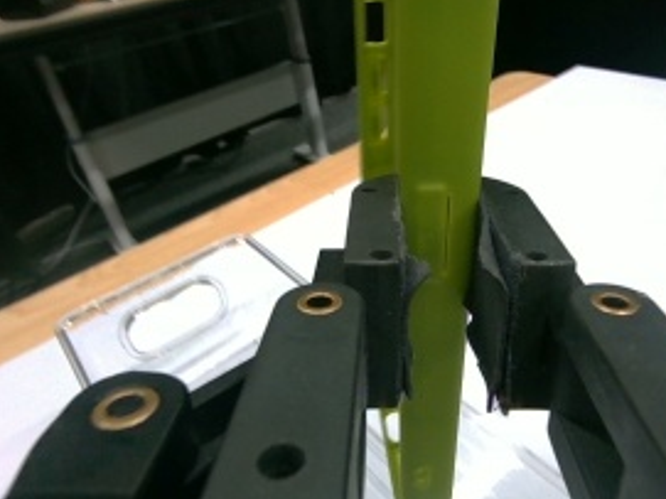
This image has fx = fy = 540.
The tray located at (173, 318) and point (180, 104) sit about 1461 mm from each other.
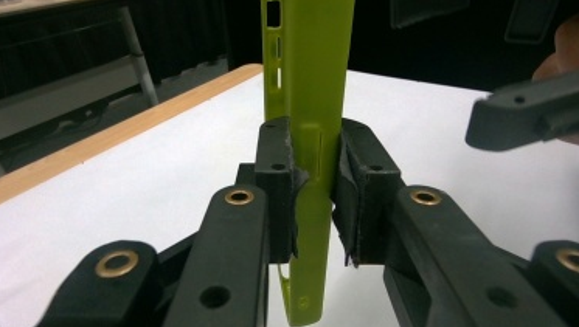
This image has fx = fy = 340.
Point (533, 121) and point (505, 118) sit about 12 mm from each other.
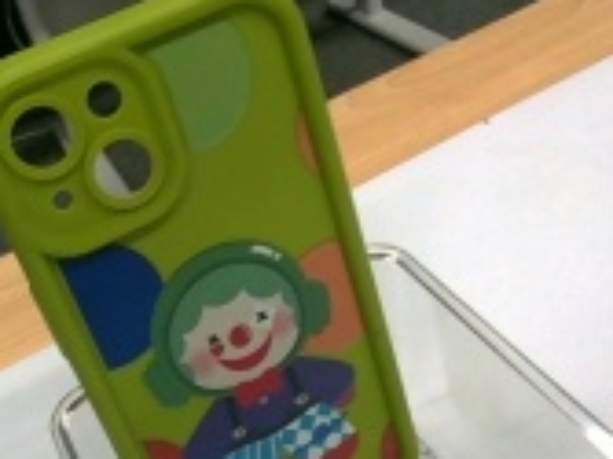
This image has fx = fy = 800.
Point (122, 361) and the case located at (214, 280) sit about 28 mm from each other.
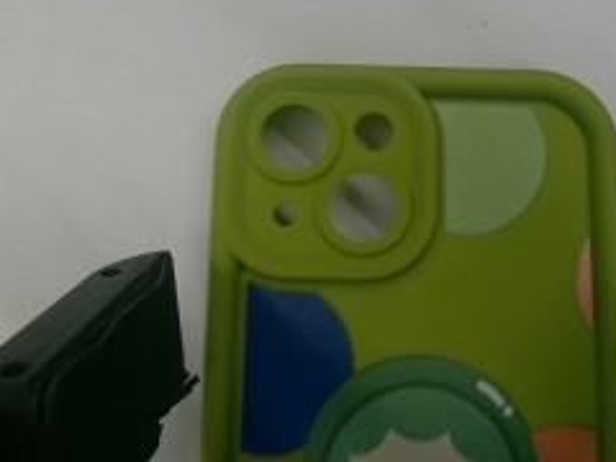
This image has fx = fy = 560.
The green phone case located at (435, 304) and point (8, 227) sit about 88 mm from each other.
